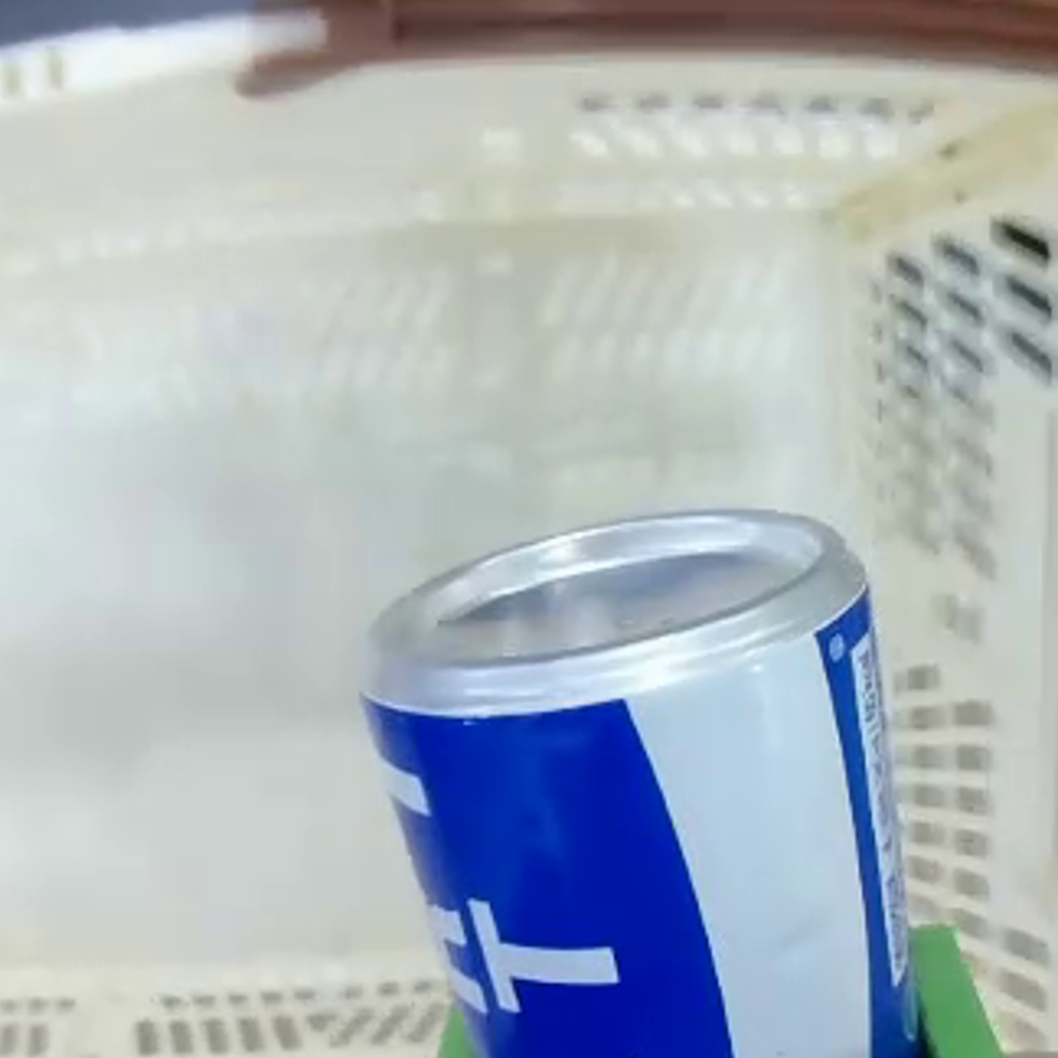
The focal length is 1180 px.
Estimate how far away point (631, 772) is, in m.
0.10
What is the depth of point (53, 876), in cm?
35.3
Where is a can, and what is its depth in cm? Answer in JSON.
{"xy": [625, 713], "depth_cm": 9.5}
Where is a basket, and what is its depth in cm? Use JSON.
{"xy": [73, 370], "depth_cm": 31.9}
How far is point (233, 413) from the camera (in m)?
0.33
